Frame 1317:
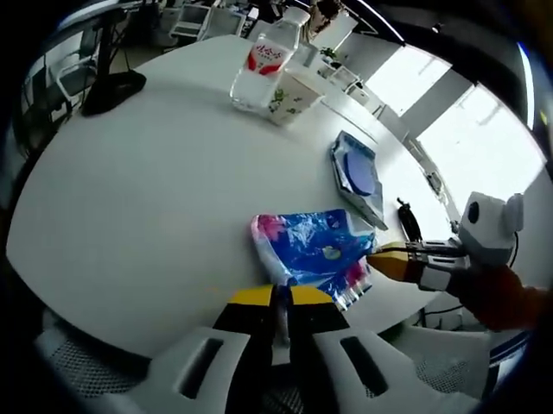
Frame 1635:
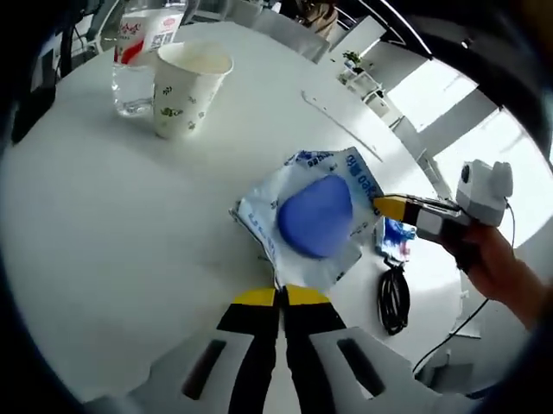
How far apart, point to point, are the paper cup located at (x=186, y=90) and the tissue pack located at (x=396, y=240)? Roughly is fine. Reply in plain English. The real-world distance between the paper cup located at (x=186, y=90) and the tissue pack located at (x=396, y=240) is approximately 36cm.
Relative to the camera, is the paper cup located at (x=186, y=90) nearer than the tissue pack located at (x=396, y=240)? yes
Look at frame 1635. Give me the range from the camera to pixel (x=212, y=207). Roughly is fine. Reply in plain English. Along the camera's viewing axis, pixel (x=212, y=207) is 14cm out.
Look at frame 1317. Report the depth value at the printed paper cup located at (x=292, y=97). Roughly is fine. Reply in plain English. The camera is separated from the printed paper cup located at (x=292, y=97) by 22cm.
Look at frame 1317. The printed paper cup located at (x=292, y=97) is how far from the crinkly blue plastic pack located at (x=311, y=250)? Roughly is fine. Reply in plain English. The distance of the crinkly blue plastic pack located at (x=311, y=250) from the printed paper cup located at (x=292, y=97) is about 20cm.
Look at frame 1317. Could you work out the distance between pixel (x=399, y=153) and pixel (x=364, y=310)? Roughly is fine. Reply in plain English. Going straight from pixel (x=399, y=153) to pixel (x=364, y=310) covers 97cm.
